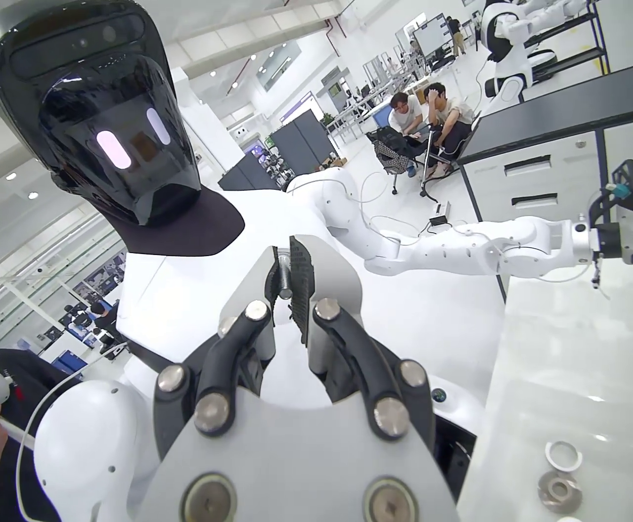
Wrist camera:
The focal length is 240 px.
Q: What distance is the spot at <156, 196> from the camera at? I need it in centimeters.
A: roughly 27.5 centimeters
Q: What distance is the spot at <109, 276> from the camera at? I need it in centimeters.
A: roughly 444.4 centimeters
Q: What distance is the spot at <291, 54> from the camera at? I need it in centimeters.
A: roughly 576.6 centimeters
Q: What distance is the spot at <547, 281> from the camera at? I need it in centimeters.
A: roughly 50.9 centimeters
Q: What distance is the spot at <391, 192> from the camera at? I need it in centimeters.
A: roughly 291.7 centimeters
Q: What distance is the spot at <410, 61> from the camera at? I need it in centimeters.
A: roughly 446.2 centimeters
